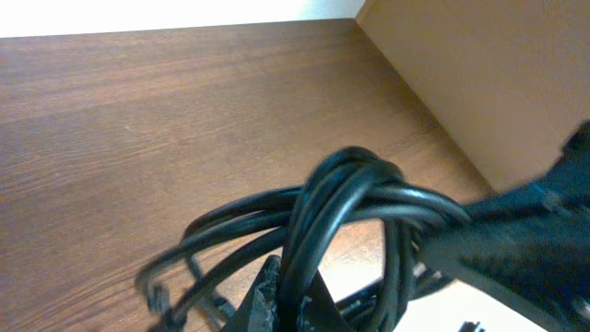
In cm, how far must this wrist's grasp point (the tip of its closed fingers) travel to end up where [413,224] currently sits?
4.9

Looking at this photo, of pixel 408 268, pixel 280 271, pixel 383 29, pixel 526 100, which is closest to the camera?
pixel 280 271

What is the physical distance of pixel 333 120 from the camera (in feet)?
2.088

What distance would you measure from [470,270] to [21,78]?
56.1 cm

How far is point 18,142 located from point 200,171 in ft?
0.729

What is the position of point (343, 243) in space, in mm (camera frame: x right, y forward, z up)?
(79, 495, -128)

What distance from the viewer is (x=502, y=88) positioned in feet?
2.255

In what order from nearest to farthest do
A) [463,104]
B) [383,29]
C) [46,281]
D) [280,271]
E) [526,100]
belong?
[280,271]
[46,281]
[526,100]
[463,104]
[383,29]

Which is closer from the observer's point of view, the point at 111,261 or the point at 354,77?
the point at 111,261

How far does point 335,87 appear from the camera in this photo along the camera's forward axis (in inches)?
27.37

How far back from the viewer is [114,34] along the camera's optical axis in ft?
1.679

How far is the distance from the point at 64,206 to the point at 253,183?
247 mm

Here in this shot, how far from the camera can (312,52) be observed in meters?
0.729

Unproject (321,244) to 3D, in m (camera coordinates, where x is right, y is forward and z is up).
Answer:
(0.007, 0.079, -0.021)

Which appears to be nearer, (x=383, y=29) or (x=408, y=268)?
(x=408, y=268)

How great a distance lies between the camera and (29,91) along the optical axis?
407 millimetres

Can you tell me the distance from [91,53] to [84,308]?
38.4 centimetres

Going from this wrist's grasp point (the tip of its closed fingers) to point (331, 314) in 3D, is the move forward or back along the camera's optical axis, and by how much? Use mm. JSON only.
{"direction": "back", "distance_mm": 34}

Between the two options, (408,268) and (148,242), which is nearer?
(408,268)

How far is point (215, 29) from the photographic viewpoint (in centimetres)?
62.5

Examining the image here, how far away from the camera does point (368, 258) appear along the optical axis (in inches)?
19.75

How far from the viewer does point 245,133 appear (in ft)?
1.722

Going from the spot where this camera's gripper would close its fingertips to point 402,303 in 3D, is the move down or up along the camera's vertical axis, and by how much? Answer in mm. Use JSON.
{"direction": "down", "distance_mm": 24}

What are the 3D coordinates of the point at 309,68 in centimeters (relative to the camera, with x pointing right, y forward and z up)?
(3.1, 68.9, 22.5)

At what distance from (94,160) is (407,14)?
801 mm

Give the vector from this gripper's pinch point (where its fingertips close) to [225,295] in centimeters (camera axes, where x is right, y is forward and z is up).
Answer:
(-8.9, 28.6, -13.1)

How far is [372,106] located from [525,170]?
1.282ft
